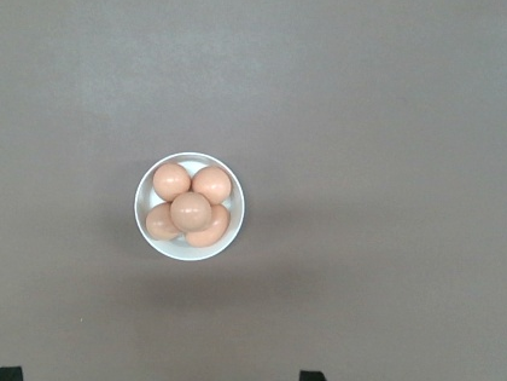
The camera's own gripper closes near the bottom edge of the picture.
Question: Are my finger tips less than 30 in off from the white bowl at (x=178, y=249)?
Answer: yep

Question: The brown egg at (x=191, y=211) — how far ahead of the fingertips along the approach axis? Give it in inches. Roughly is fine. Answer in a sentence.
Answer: Along the tool axis, the brown egg at (x=191, y=211) sits beyond the tool tip by 13 in.

